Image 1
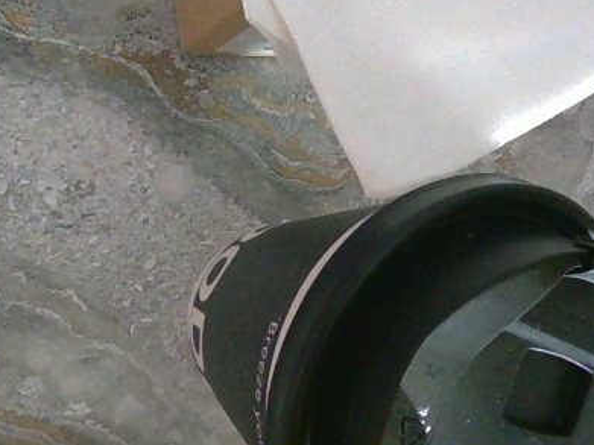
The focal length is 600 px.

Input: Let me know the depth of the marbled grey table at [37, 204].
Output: Around 18.2cm.
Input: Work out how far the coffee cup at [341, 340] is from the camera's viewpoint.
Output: Around 9.6cm.
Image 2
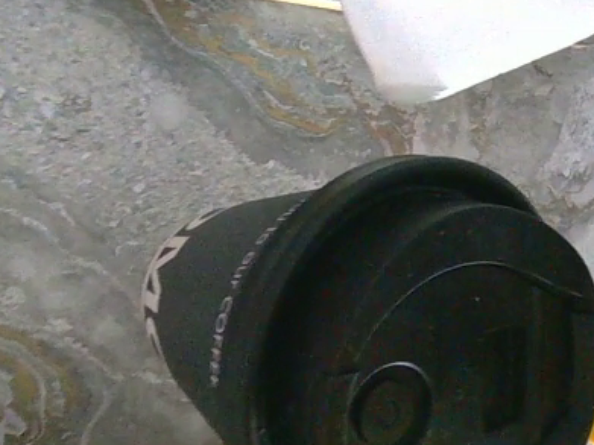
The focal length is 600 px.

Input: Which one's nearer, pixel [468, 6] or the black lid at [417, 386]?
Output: The black lid at [417, 386].
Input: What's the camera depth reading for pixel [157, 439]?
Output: Around 20.6cm.
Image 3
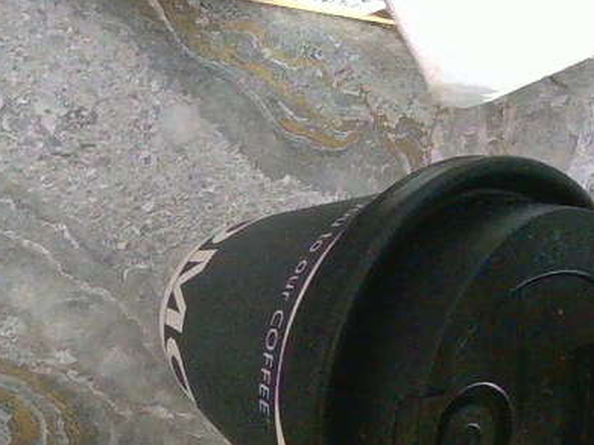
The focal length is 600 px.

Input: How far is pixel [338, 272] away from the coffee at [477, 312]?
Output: Around 2.3cm.
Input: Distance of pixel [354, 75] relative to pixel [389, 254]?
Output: Around 13.5cm.
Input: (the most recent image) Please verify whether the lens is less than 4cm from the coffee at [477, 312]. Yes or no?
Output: No.
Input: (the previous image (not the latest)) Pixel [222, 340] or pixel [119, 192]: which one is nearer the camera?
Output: Pixel [222, 340].
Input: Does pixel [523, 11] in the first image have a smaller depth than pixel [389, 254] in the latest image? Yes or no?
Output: No.
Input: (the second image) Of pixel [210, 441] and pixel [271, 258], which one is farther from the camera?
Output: Pixel [210, 441].
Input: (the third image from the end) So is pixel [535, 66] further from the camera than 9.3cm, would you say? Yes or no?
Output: Yes.
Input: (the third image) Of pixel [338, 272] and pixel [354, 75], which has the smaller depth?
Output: Pixel [338, 272].
